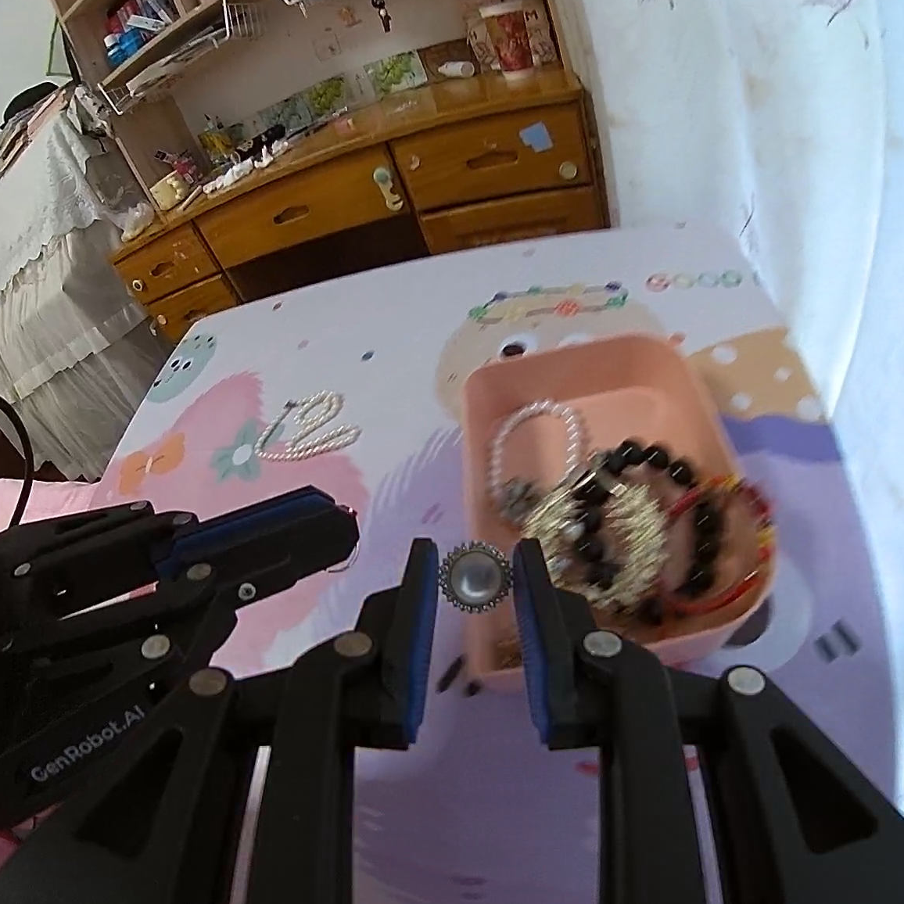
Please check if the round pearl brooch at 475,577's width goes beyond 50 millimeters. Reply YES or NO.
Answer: NO.
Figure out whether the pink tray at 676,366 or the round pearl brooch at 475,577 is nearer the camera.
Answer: The round pearl brooch.
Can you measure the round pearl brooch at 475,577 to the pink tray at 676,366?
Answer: 18.7 centimeters.
